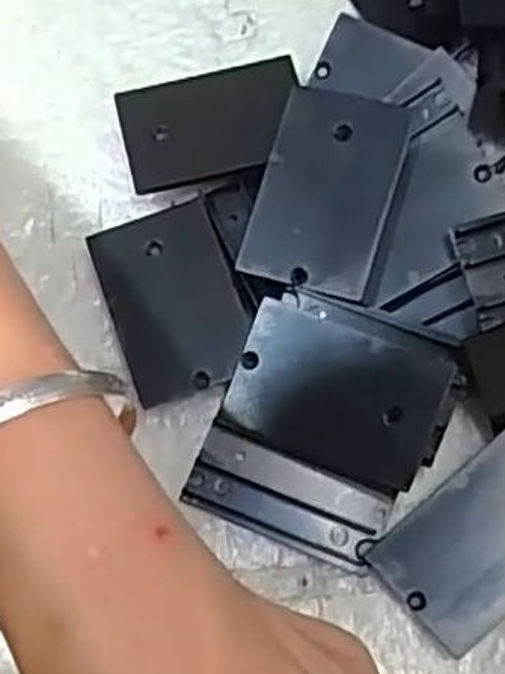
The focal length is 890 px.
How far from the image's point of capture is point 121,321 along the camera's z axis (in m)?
0.255

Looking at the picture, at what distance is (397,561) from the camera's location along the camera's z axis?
9.16 inches

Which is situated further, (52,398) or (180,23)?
(180,23)

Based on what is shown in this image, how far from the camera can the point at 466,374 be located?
0.789 ft

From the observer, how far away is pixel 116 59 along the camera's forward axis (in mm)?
289

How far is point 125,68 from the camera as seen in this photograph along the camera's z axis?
0.288m

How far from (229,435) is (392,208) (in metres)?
0.077

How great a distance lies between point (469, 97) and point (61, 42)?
0.420ft

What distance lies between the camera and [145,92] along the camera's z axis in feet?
0.917

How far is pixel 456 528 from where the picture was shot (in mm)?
234

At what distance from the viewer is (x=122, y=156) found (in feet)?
0.919

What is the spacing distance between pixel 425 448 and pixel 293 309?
52mm

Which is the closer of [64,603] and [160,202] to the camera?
[64,603]

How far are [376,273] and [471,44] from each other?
7.3cm

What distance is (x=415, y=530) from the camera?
235mm

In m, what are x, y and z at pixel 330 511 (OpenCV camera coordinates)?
(0.022, 0.049, 0.242)

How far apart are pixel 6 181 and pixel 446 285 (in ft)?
0.443

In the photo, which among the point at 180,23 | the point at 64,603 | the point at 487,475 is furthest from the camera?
the point at 180,23

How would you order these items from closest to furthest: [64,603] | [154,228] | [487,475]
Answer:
1. [64,603]
2. [487,475]
3. [154,228]

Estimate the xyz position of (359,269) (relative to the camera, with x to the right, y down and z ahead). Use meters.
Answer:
(0.029, -0.018, 0.245)

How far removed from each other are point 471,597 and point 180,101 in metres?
0.169

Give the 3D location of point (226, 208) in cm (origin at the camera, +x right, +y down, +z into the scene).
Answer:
(-0.8, -3.8, 27.2)
